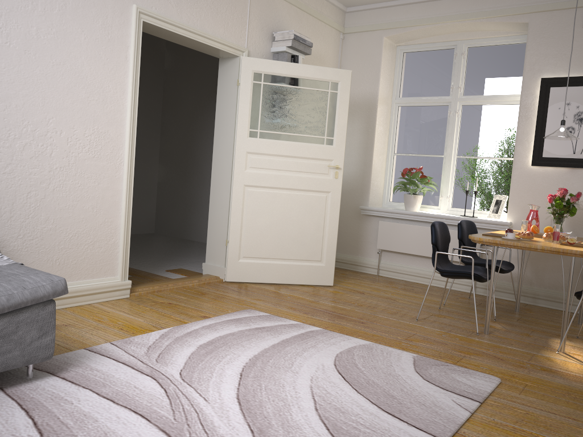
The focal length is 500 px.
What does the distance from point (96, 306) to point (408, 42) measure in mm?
4607

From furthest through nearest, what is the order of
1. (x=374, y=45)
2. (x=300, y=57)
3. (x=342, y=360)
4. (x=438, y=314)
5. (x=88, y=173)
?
1. (x=374, y=45)
2. (x=300, y=57)
3. (x=438, y=314)
4. (x=88, y=173)
5. (x=342, y=360)

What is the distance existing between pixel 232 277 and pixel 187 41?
7.24 feet

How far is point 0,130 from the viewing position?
3154mm

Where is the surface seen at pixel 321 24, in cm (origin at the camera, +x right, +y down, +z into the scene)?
(12, -227, 586)

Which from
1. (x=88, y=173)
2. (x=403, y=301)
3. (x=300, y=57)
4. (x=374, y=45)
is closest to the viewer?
(x=88, y=173)

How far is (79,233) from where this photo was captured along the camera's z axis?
367 centimetres

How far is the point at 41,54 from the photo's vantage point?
3.31 metres

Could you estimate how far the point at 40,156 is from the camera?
3.38 m

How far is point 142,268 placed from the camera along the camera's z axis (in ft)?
17.6

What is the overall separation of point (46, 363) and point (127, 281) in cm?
146

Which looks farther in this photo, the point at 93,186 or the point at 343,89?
the point at 343,89

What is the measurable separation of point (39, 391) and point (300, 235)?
3035 mm

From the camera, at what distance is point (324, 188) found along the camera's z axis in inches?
198

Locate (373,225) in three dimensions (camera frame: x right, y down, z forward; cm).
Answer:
(75, 7, 607)

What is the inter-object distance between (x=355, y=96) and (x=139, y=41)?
2.96 meters

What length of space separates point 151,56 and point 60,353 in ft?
20.5

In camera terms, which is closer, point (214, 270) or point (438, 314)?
point (438, 314)

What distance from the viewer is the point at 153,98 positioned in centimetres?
806

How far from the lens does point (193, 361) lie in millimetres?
2774

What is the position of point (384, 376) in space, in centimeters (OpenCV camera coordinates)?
(40, 87, 278)

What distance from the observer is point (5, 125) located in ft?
10.4
